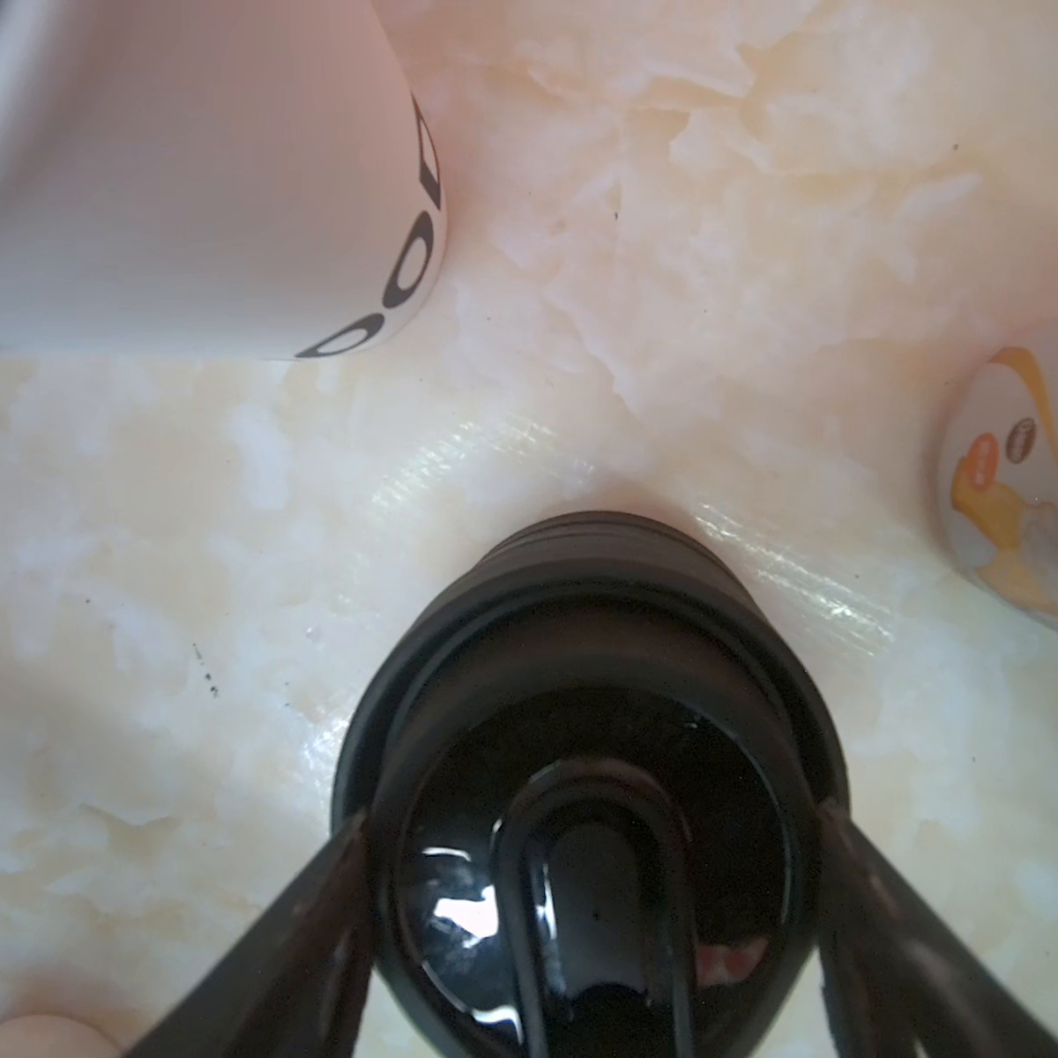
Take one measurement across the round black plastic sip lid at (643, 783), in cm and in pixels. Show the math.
True size ≈ 8.5 cm
Endpoints: (336, 783), (845, 783)
Size in pixels = 845 - 336 = 509 px
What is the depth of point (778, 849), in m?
0.088
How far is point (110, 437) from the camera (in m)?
0.154
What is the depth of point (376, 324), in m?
0.131
